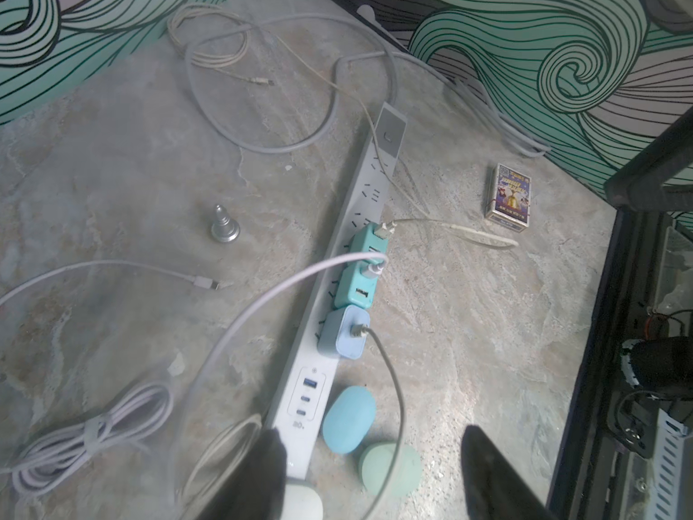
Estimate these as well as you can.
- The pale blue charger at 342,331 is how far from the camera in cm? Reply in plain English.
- 26.6 cm or so.
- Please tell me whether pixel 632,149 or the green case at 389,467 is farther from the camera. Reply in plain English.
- It's pixel 632,149.
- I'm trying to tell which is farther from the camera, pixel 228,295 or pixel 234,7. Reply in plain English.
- Pixel 234,7 is deeper.
